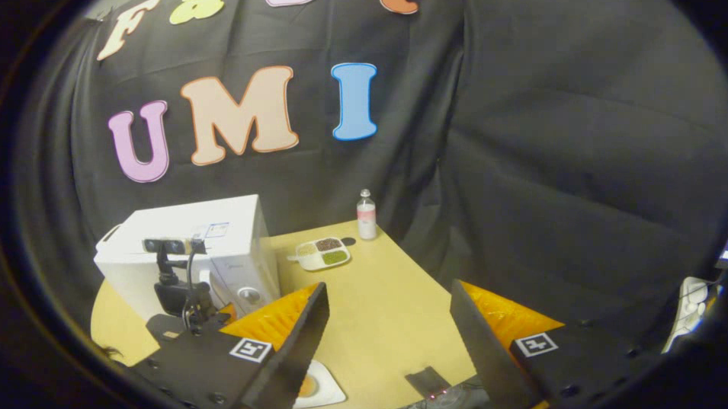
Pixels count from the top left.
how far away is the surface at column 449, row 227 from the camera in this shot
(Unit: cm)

106.0 cm

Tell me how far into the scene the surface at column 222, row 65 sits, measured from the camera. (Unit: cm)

54.4 cm

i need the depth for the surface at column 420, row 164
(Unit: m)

0.967 m

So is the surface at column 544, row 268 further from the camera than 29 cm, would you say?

yep

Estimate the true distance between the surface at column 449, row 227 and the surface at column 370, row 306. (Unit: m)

0.656 m

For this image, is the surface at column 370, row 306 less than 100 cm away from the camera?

yep

